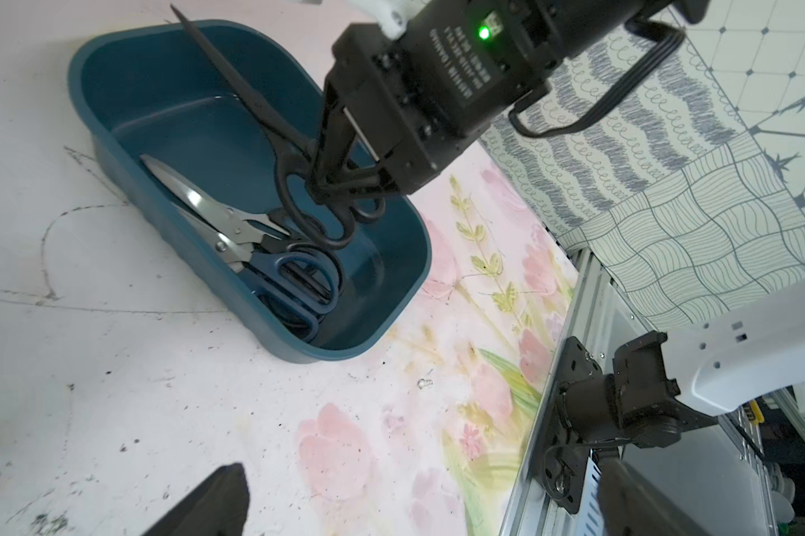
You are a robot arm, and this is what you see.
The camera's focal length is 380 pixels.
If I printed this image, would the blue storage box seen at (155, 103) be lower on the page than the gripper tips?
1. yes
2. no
2.
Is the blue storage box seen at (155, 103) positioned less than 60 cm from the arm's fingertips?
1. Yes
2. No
1.
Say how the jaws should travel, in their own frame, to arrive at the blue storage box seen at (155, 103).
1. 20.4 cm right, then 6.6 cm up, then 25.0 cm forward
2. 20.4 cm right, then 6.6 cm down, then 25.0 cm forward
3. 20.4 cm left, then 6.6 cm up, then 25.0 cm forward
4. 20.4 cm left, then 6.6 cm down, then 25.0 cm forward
3.
